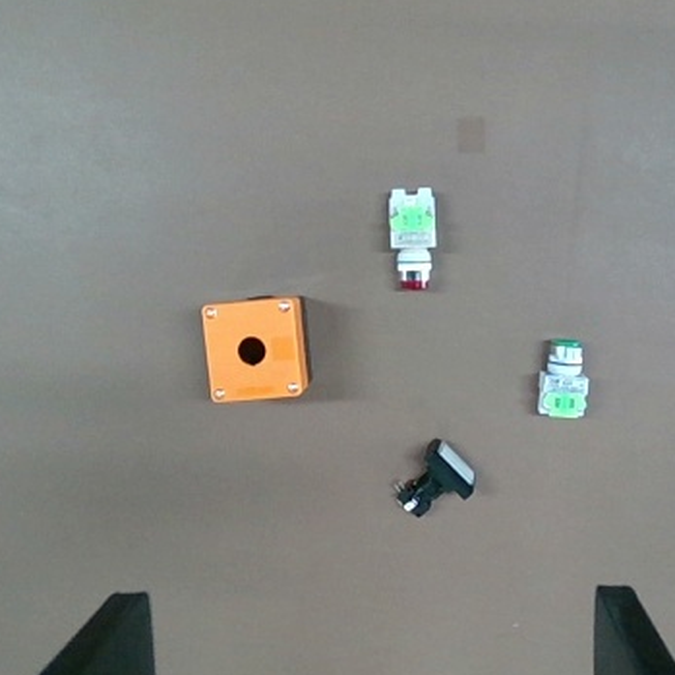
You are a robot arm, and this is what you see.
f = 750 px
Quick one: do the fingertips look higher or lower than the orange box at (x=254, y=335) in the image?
The fingertips are lower in the image.
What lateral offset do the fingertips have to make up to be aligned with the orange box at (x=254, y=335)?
My estimate is 0.124 m to the left.
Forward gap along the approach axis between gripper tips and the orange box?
Around 0.421 m to go.
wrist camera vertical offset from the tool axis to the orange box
Go 0.016 m up.
